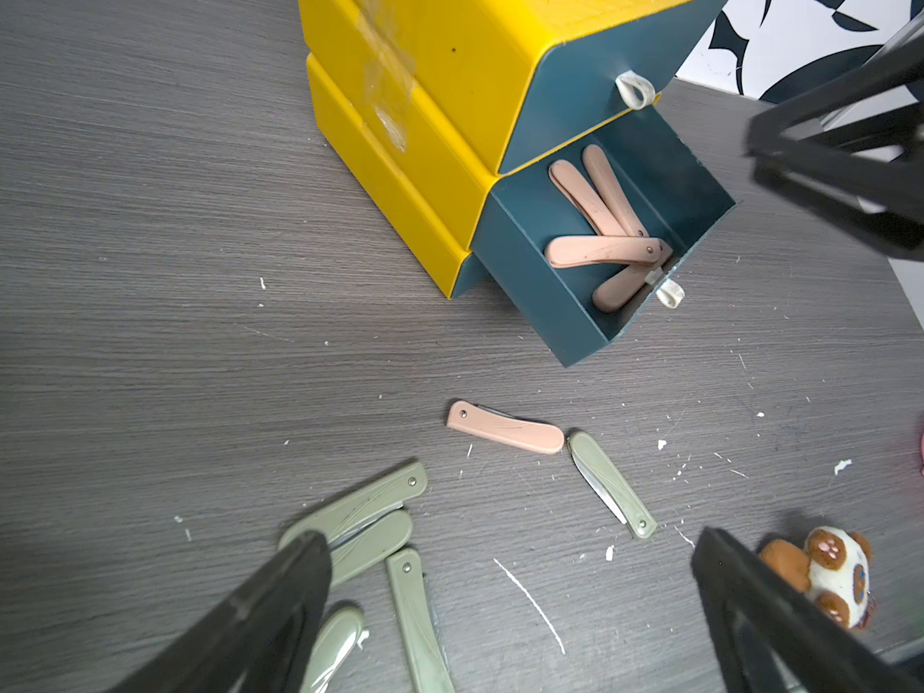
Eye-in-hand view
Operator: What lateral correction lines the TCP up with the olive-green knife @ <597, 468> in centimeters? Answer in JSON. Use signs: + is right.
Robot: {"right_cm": 7.9}
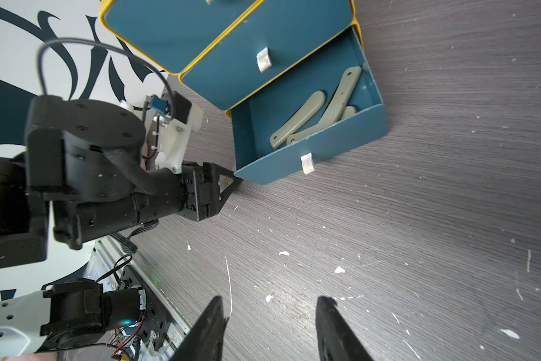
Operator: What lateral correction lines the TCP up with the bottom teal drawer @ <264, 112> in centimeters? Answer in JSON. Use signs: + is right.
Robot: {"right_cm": -2.2}
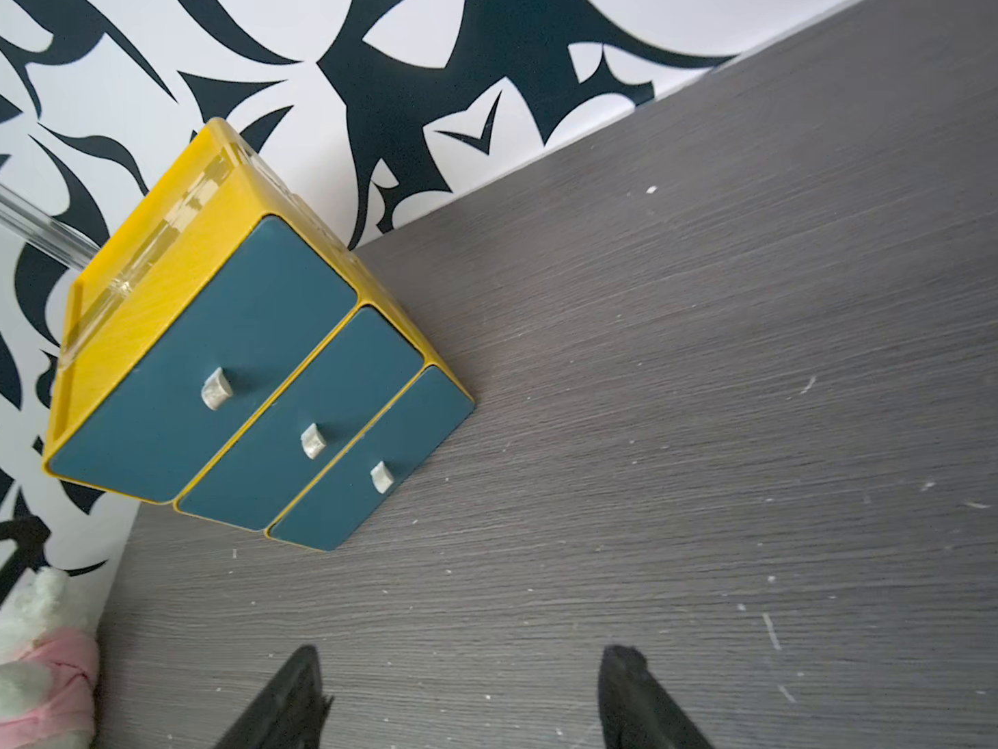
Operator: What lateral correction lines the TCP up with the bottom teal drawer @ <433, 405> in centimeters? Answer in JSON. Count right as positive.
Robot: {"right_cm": -3.4}
